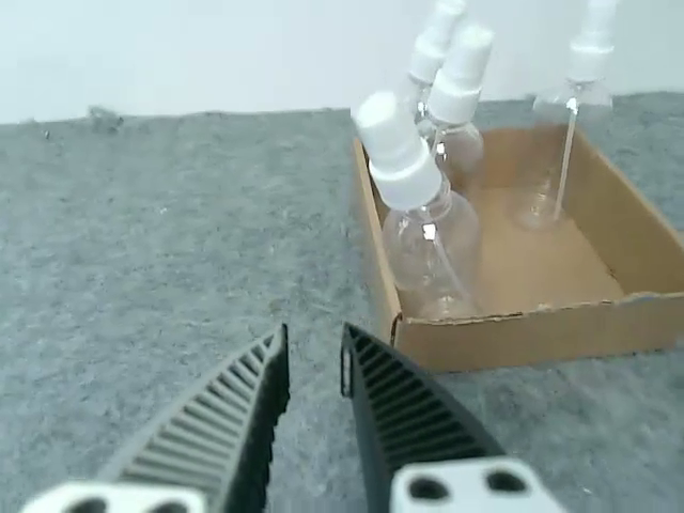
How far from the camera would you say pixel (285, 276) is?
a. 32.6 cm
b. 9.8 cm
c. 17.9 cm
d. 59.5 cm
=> a
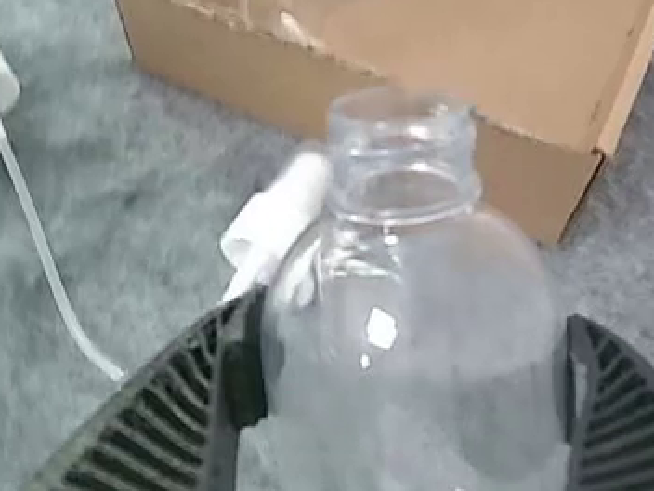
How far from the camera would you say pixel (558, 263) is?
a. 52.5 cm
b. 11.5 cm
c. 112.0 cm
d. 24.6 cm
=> d
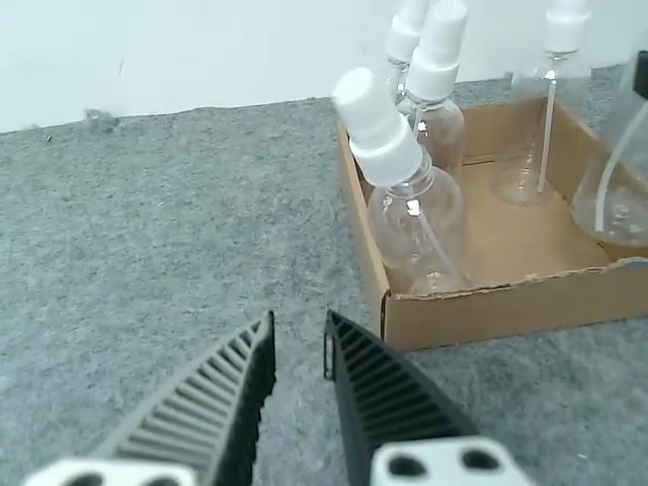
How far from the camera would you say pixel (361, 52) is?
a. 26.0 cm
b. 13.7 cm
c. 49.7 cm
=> c
